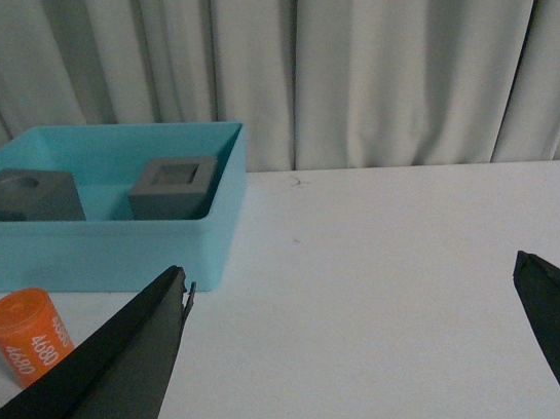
* **camera-to-orange cylinder distance:** 0.320 metres
* **TCP aim correction toward the orange cylinder:** Left 0.224 metres, down 0.200 metres
